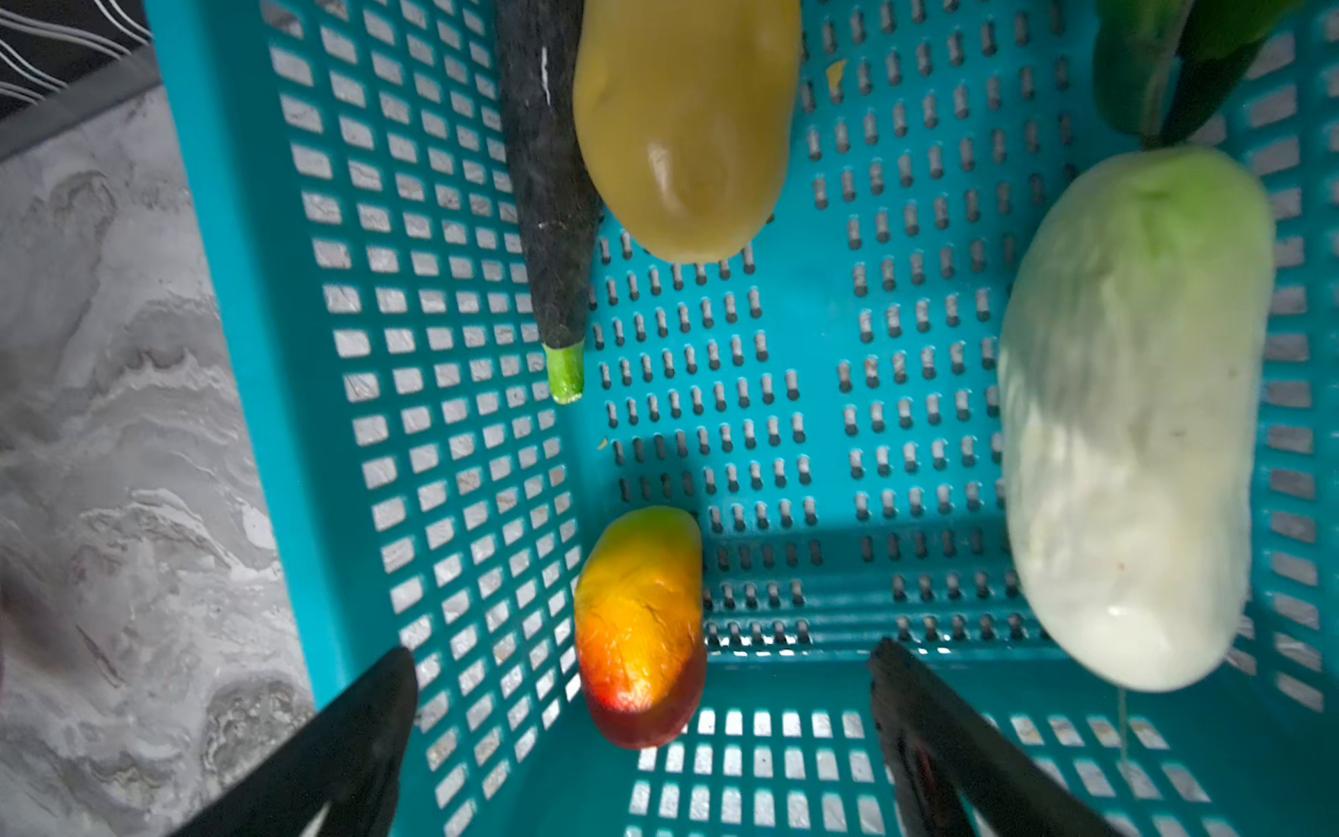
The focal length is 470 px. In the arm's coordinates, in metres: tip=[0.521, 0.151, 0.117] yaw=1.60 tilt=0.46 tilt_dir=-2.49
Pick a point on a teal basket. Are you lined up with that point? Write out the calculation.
Teal basket: at (792, 399)
Spot straight below the gripper: (705, 522)
Offset right in the picture ≈ 0.031 m
Offset up in the picture ≈ 0.044 m
Picture right, in the arm's axes = (cos(yaw), sin(yaw)) = (cos(1.60), sin(1.60)) = (-0.029, 1.000)
Picture up, in the arm's axes = (-sin(yaw), cos(yaw)) = (-1.000, -0.029)
Move = offset right × picture right + offset up × picture up = 0.031 × (-0.029, 1.000) + 0.044 × (-1.000, -0.029) = (-0.045, 0.030) m
New position = tip + move = (0.521, 0.151) + (-0.045, 0.030) = (0.476, 0.181) m
Length of the move = √((-0.045)² + 0.030²) = 0.054 m
Lined up (within 0.02 m)? 0.054 ≥ 0.02, so no
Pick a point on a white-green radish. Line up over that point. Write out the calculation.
White-green radish: at (1132, 344)
Spot straight below the gripper: (705, 522)
Offset right in the picture ≈ 0.105 m
Offset up in the picture ≈ 0.062 m
Picture right, in the arm's axes = (cos(yaw), sin(yaw)) = (cos(1.60), sin(1.60)) = (-0.029, 1.000)
Picture up, in the arm's axes = (-sin(yaw), cos(yaw)) = (-1.000, -0.029)
Move = offset right × picture right + offset up × picture up = 0.105 × (-0.029, 1.000) + 0.062 × (-1.000, -0.029) = (-0.065, 0.103) m
New position = tip + move = (0.521, 0.151) + (-0.065, 0.103) = (0.456, 0.254) m
Length of the move = √((-0.065)² + 0.103²) = 0.122 m
Lined up before the move (within 0.02 m)? 0.122 ≥ 0.02, so no
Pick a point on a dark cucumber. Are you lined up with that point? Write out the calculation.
Dark cucumber: at (541, 199)
Spot straight below the gripper: (705, 522)
Offset right in the picture ≈ -0.054 m
Offset up in the picture ≈ 0.110 m
Picture right, in the arm's axes = (cos(yaw), sin(yaw)) = (cos(1.60), sin(1.60)) = (-0.029, 1.000)
Picture up, in the arm's axes = (-sin(yaw), cos(yaw)) = (-1.000, -0.029)
Move = offset right × picture right + offset up × picture up = -0.054 × (-0.029, 1.000) + 0.110 × (-1.000, -0.029) = (-0.108, -0.057) m
New position = tip + move = (0.521, 0.151) + (-0.108, -0.057) = (0.413, 0.094) m
Length of the move = √((-0.108)² + (-0.057)²) = 0.122 m
Lined up (within 0.02 m)? 0.122 ≥ 0.02, so no
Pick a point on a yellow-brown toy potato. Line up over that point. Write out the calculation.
Yellow-brown toy potato: at (685, 68)
Spot straight below the gripper: (705, 522)
Offset right in the picture ≈ 0.001 m
Offset up in the picture ≈ 0.128 m
Picture right, in the arm's axes = (cos(yaw), sin(yaw)) = (cos(1.60), sin(1.60)) = (-0.029, 1.000)
Picture up, in the arm's axes = (-sin(yaw), cos(yaw)) = (-1.000, -0.029)
Move = offset right × picture right + offset up × picture up = 0.001 × (-0.029, 1.000) + 0.128 × (-1.000, -0.029) = (-0.128, -0.003) m
New position = tip + move = (0.521, 0.151) + (-0.128, -0.003) = (0.393, 0.148) m
Length of the move = √((-0.128)² + (-0.003)²) = 0.128 m
Lined up before the move (within 0.02 m)? 0.128 ≥ 0.02, so no
